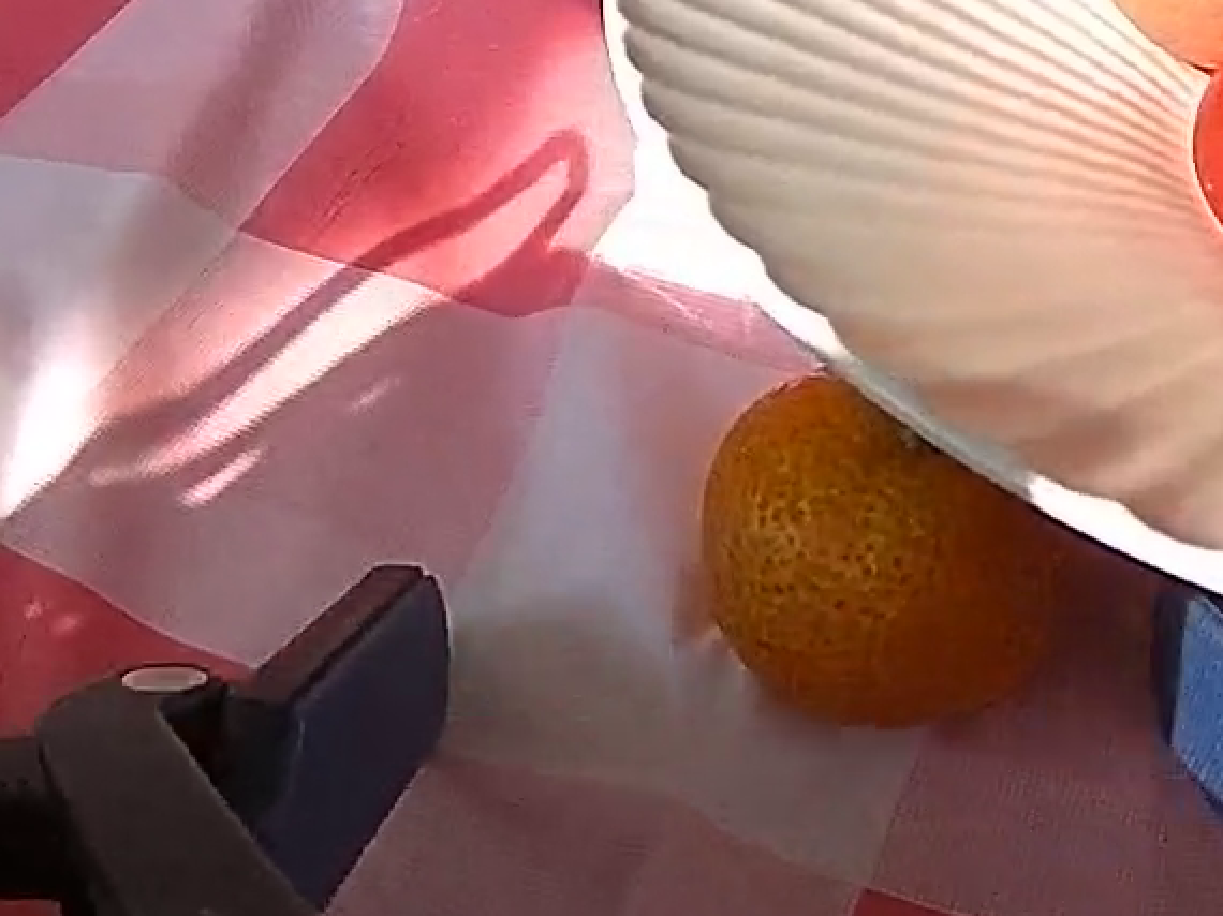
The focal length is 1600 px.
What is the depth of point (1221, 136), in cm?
18.1
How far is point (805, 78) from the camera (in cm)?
18.6
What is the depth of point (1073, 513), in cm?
11.8
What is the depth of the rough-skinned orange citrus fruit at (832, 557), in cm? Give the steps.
Physical span ≈ 3.6 cm
Edge pixels: (708, 473), (1022, 686)
Span in the image = √((1022 - 708)² + (686 - 473)²) = 379 px
Depth = focal length × physical span / span in the image = 1600 × 3.6 / 379 = 15.2 cm
